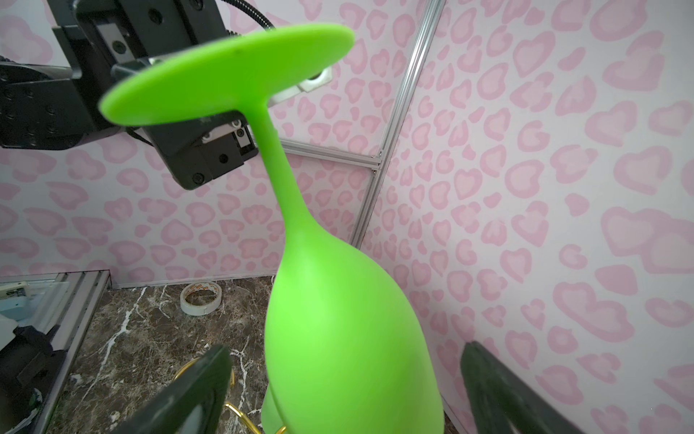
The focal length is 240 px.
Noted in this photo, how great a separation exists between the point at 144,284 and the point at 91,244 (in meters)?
0.16

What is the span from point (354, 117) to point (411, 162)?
0.21 m

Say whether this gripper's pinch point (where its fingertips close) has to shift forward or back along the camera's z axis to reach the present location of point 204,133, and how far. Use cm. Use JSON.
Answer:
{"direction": "forward", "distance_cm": 4.2}

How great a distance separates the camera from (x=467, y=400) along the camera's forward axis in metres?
0.57

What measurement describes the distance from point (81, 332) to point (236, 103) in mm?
703

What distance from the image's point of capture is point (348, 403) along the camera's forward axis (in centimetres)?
8.5

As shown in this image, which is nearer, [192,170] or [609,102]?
[192,170]

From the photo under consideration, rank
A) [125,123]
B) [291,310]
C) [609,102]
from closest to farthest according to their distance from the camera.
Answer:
1. [125,123]
2. [291,310]
3. [609,102]

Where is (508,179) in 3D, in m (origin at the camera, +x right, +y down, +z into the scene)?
(0.348, -0.077, 0.516)

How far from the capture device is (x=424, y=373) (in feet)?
0.33

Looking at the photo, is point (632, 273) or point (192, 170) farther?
point (632, 273)

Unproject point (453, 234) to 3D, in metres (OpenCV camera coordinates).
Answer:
(0.276, 0.038, 0.616)

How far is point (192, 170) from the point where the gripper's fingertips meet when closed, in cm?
15.0

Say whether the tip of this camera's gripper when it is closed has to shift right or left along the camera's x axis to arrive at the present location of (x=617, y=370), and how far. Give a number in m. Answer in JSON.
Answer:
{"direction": "right", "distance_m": 0.421}

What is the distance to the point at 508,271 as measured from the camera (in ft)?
1.66

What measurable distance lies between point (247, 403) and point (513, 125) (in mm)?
755

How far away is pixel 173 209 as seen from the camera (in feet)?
2.09

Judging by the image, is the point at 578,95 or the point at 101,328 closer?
the point at 578,95

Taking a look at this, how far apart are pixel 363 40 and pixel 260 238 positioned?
617 millimetres

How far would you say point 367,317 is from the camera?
9.0cm

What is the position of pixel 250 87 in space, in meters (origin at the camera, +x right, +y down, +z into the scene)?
(-0.027, -0.034, 0.068)

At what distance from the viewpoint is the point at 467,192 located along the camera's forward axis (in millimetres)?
591

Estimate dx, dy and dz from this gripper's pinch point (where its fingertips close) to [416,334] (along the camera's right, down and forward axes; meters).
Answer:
(0.032, -0.004, 0.009)

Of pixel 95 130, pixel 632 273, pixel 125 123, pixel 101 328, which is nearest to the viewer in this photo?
pixel 125 123

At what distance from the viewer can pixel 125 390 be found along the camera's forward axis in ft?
1.43

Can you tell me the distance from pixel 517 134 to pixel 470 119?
0.392 ft

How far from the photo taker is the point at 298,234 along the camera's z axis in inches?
3.70
